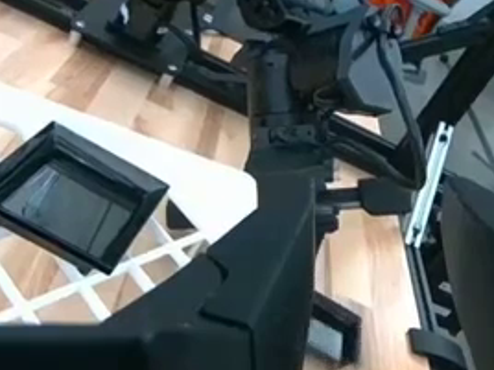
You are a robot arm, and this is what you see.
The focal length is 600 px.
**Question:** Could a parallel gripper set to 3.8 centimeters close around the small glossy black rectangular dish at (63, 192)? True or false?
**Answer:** false

